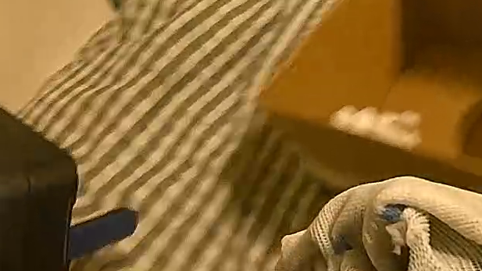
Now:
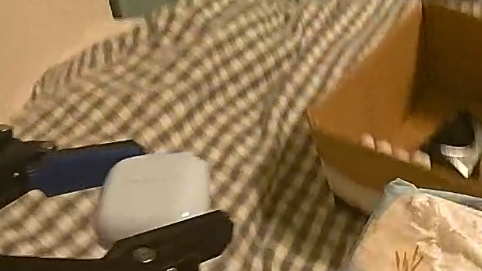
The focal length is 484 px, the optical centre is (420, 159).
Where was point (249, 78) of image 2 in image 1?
[224, 59]
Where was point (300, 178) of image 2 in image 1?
[281, 164]
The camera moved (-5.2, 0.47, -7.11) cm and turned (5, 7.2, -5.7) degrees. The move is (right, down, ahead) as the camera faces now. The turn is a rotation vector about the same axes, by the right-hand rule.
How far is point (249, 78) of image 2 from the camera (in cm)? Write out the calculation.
In image 1: (224, 59)
Lens distortion: too large to triangulate
Depth by eye ≈ 48.8 cm
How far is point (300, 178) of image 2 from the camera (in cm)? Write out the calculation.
In image 1: (281, 164)
Lens distortion: small
Without the rotation = (281, 164) rotated by (-5, -7.2, 5.7) degrees = (210, 190)
Disparity in x = 210 - 300 = -90 px
Pixels from centre = 210 - 420 = -210 px
Depth = (focal length × move right - pixels from centre × move ahead) / disparity = (484 × (-5.2) - (-210) × (-7.11)) / (-90) = (-2516.8 - 1493.1) / (-90) = -4009.9 / (-90) = 44.6 cm
